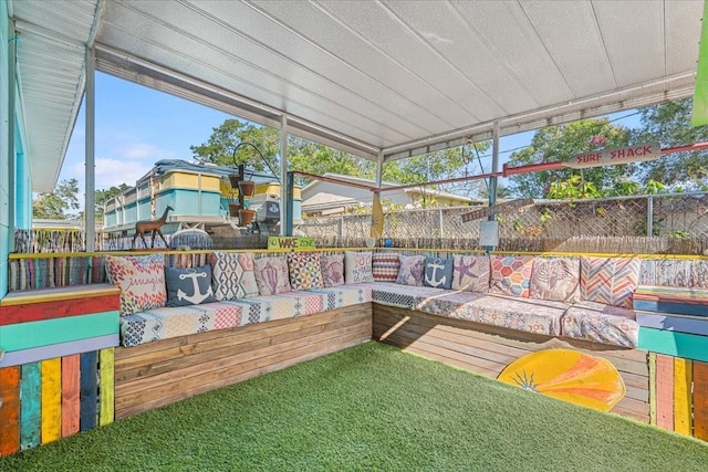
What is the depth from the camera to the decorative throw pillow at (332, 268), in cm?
381.1
